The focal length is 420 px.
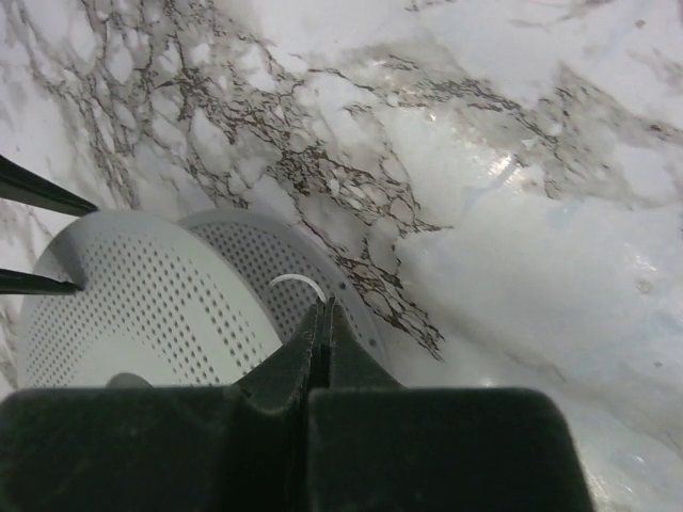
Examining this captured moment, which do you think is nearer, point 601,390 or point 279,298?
point 601,390

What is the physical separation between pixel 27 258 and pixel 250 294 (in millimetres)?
299

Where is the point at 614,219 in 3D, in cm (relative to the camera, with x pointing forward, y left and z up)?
(14.9, -9.7, 1.4)

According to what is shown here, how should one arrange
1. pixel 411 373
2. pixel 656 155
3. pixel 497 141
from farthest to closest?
pixel 411 373 > pixel 497 141 > pixel 656 155

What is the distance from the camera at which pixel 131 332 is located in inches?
6.98

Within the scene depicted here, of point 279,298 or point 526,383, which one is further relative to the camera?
point 279,298

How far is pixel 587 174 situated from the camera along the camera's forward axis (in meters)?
0.151

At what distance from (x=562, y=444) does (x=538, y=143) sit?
0.491 feet

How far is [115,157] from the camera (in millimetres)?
273

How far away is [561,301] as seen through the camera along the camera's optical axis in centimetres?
16.0

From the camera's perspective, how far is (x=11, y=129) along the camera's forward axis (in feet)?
1.083

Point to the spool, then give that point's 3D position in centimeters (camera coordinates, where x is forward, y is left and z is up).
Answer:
(139, 309), at (17.3, 8.5, -2.1)

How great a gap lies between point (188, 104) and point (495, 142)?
0.562ft

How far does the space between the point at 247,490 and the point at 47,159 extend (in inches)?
13.99

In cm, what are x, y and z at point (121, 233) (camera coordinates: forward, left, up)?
(17.4, 9.3, 1.1)

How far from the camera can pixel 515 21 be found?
15.6cm

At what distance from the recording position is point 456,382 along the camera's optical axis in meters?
0.183

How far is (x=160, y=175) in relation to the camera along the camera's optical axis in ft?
0.836
